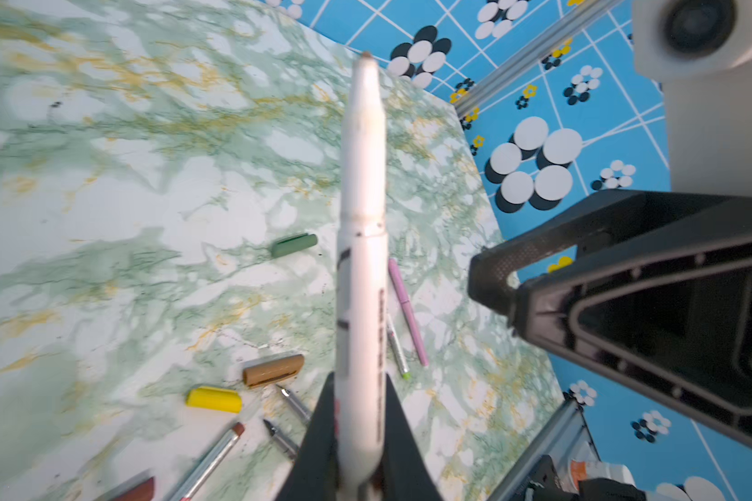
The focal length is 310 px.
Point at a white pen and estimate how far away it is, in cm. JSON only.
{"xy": [363, 240], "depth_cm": 5.7}
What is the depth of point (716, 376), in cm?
9.2
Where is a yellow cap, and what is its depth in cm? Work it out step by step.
Location: (205, 398)
Opposite edges: (188, 394), (241, 402)
Size in pixels = sqrt((241 - 188)**2 + (402 - 394)**2) = 54 px
Physical size ~ 4.0 cm
Distance from the camera = focal length * physical size / size in pixels = 310 * 4.0 / 54 = 23.0 cm
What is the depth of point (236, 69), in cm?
39.1
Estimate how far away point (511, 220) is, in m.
0.78
